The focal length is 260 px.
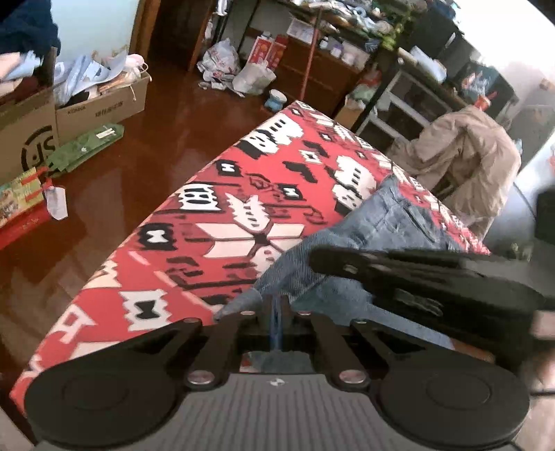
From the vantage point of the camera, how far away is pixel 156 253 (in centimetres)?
16.9

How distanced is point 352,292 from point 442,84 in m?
1.511

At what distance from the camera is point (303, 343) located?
0.097m

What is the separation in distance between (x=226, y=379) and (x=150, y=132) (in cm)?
120.1

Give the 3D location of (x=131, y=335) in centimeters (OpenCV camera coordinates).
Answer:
(-8.9, 5.7, 13.1)

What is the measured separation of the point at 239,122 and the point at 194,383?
4.707ft

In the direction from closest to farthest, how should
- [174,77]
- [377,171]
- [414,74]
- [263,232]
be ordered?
[263,232] < [377,171] < [414,74] < [174,77]

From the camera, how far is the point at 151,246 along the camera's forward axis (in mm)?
169

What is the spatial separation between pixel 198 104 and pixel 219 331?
148.1cm

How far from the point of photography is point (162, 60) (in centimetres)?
147.0

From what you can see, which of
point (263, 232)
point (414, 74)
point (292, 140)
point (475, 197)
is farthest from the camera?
point (414, 74)

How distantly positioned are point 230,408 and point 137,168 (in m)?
1.013

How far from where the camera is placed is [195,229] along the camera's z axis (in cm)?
19.4

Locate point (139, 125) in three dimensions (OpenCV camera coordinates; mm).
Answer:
(-638, -541, 985)

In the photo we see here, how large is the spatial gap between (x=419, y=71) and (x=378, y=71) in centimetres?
37.6

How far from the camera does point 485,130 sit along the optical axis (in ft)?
2.300

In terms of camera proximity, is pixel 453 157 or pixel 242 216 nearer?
pixel 242 216

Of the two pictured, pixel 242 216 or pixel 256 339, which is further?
pixel 242 216

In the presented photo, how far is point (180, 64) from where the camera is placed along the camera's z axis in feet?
4.896

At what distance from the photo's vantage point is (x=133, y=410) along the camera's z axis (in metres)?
0.041

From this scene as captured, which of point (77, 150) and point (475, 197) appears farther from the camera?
point (475, 197)

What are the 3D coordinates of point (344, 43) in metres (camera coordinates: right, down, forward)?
(0.413, -1.225, 1.207)

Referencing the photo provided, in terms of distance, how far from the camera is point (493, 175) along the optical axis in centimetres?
73.8
